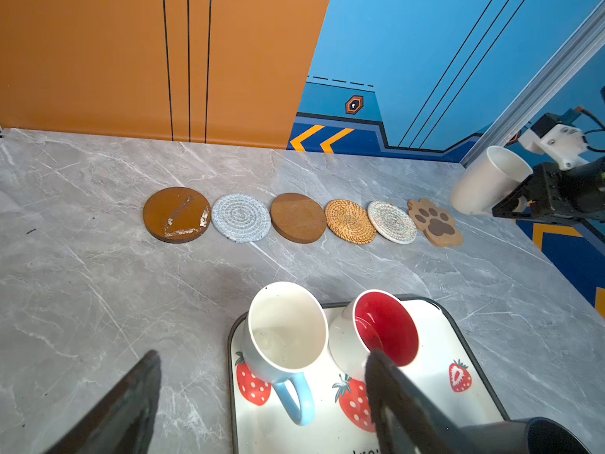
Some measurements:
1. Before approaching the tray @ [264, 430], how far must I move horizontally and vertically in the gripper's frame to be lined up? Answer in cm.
In the gripper's frame, pointing the fingers straight at the tray @ [264, 430] calls for a shift of 0.2 cm right and 23.8 cm down.
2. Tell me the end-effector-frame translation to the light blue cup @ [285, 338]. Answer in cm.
You'd move 3.0 cm right, 19.5 cm down and 17.4 cm forward.
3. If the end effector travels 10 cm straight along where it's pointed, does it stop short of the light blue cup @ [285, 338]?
yes
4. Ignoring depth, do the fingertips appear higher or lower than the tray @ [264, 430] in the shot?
The fingertips are higher in the shot.
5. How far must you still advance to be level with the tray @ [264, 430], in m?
0.097 m or so.
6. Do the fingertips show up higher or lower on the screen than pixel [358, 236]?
In the picture, the fingertips appear lower than pixel [358, 236].
